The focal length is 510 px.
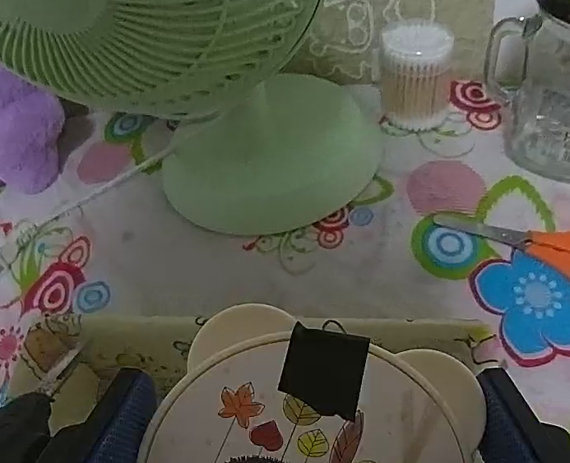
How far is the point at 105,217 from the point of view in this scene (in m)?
0.384

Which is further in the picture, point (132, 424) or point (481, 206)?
point (481, 206)

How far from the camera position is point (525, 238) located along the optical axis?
30.6 cm

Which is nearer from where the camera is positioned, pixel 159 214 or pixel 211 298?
pixel 211 298

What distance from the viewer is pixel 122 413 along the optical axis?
0.311 ft

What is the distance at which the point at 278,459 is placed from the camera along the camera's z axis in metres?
0.098

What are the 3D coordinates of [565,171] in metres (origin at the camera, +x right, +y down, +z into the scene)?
(0.199, -0.044, 0.320)

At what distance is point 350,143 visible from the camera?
0.366 meters

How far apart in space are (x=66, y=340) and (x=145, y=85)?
0.122m

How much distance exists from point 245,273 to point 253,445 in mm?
228

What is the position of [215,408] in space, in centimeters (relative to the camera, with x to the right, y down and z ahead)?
(-1.5, 3.8, 10.5)

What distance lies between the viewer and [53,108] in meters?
0.393

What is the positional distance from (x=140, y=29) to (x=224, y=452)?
163mm

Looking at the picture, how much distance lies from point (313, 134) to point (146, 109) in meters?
0.148

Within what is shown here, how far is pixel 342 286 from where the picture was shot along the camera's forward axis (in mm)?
308

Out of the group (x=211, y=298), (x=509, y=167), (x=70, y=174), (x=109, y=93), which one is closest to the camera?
(x=109, y=93)

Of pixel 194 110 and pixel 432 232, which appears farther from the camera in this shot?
pixel 432 232

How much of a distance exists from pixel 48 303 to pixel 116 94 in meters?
0.185

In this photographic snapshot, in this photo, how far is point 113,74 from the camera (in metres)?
0.218

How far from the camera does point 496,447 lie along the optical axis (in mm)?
93

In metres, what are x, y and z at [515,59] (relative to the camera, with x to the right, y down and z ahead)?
(0.159, -0.121, 0.313)

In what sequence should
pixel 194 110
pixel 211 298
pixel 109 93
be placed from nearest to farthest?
1. pixel 109 93
2. pixel 194 110
3. pixel 211 298

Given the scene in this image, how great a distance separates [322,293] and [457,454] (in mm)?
214
